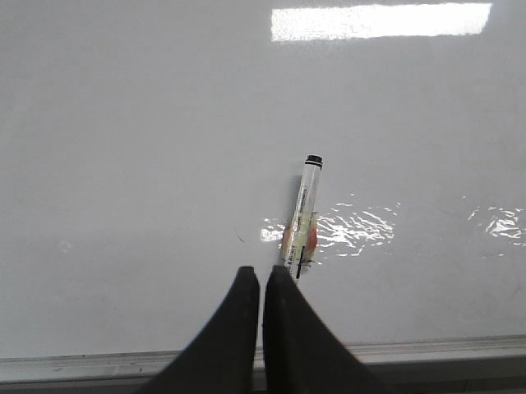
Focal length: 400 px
- Figure out whether the whiteboard at 161,126 lies left or right of the hand.
= left
- Please estimate the fingertips' distance from the marker at 300,240. Measure in centimeters. No need to be exact. Digits only.
= 23
- the depth at the whiteboard at 161,126, in centimeters? No need to be exact. Digits only.
= 38
